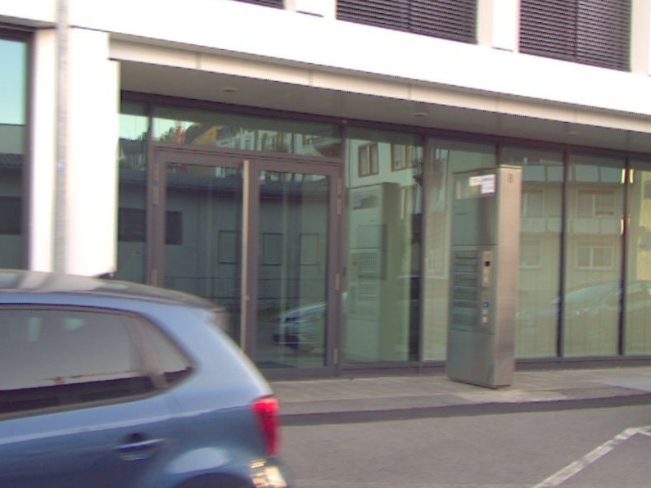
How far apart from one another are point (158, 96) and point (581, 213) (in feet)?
138

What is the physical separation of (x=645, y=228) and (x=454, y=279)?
41981 millimetres

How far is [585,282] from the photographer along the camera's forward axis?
4905 centimetres

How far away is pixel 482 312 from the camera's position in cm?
999

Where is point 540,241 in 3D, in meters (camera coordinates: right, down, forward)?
(12.21, -0.06, 49.82)

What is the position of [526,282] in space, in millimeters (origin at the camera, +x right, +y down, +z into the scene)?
(11529, 2270, 49944)

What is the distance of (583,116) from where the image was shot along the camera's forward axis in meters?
11.1

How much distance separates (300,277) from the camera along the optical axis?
27.6m

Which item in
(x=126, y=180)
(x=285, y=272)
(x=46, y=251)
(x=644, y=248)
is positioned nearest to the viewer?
(x=46, y=251)

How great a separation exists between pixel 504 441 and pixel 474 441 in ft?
1.00

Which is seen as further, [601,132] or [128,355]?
[601,132]

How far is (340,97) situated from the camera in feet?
31.7

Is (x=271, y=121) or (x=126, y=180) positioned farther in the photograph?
(x=126, y=180)

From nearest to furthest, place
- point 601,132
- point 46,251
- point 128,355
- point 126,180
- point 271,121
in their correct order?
point 128,355, point 46,251, point 271,121, point 601,132, point 126,180

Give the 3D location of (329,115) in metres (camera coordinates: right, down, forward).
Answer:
(0.02, -1.56, 10.48)

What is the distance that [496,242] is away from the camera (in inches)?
394

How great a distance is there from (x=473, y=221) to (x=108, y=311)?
7.60 meters

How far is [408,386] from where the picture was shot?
9.41m

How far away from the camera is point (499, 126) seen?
1164 centimetres

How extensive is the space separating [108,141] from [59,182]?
810 millimetres

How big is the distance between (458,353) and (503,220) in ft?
5.48

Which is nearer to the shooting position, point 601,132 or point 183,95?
point 183,95

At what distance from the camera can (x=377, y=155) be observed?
60374 millimetres
